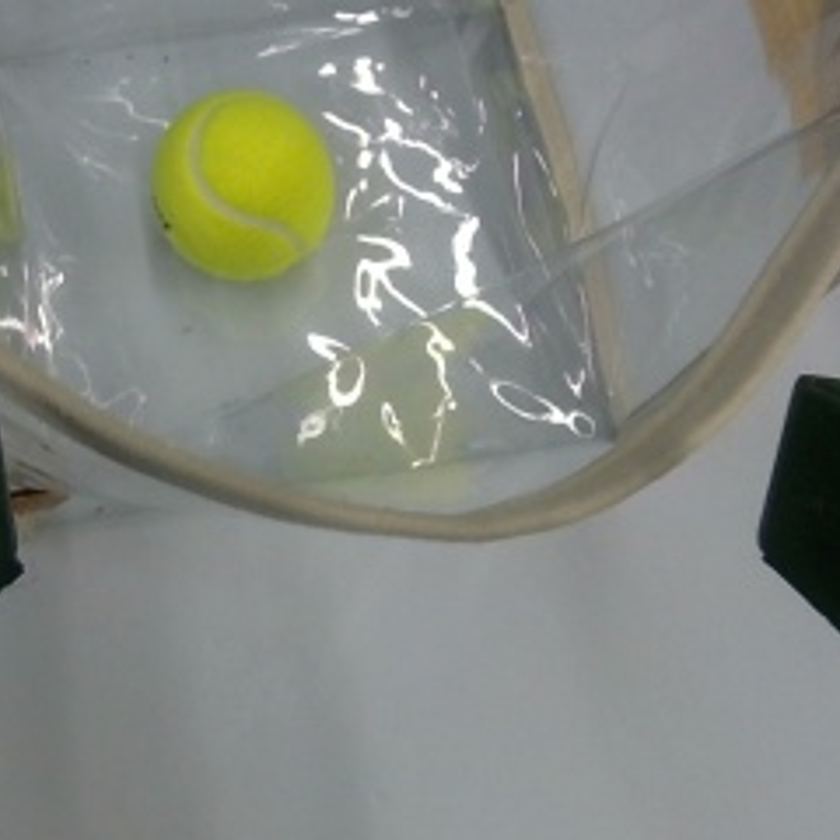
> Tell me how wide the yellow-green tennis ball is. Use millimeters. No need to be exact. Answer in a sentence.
It measures about 64 millimetres.
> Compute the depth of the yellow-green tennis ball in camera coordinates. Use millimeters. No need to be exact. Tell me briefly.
255 millimetres or so.
